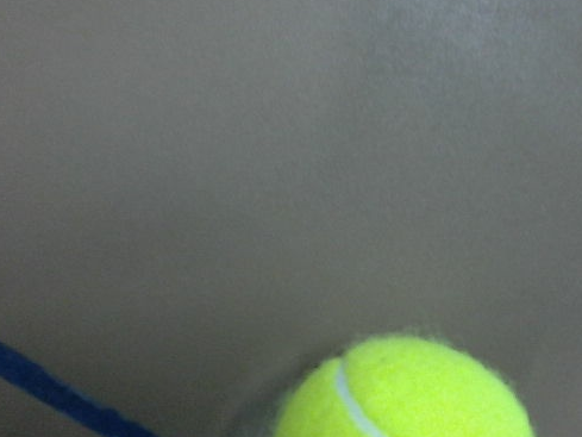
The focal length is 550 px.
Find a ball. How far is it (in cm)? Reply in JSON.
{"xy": [402, 412], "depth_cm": 14.0}
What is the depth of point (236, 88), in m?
0.17
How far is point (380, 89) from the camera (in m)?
0.18
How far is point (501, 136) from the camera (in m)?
0.18
